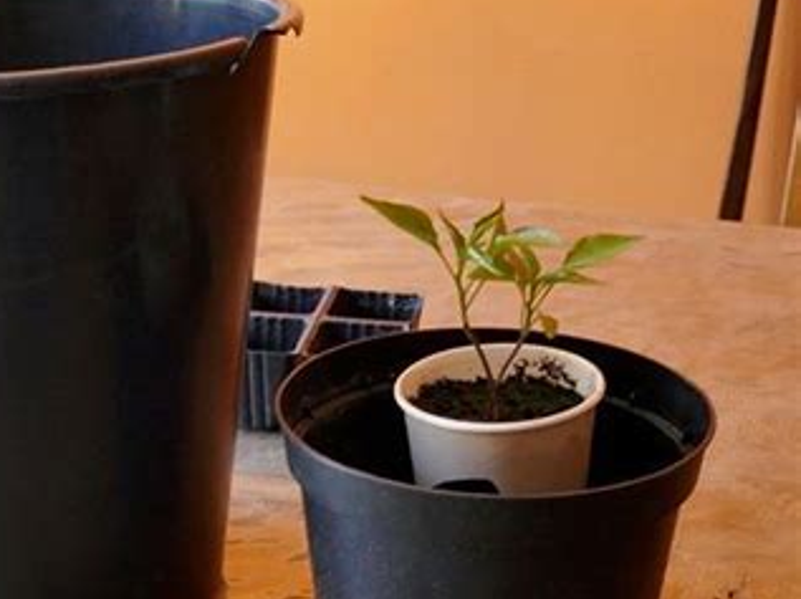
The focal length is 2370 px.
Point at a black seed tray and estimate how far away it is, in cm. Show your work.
Pixel: (309, 334)
Endpoints: (243, 375), (415, 294)
Apparent size = √((415 − 243)² + (375 − 294)²) = 190 px
True size ≈ 10.8 cm
Depth = focal length × true size ÷ apparent size = 2370 × 10.8 ÷ 190 = 134.7 cm
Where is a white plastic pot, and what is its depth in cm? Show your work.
Pixel: (501, 441)
Endpoints: (408, 420), (592, 435)
Apparent size = √((592 − 408)² + (435 − 420)²) = 185 px
True size ≈ 8.0 cm
Depth = focal length × true size ÷ apparent size = 2370 × 8.0 ÷ 185 = 102.5 cm
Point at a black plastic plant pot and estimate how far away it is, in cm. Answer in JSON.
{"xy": [6, 289], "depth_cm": 100.8}
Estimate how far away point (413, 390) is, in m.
1.066
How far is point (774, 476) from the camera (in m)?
1.274
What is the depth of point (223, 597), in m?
1.170
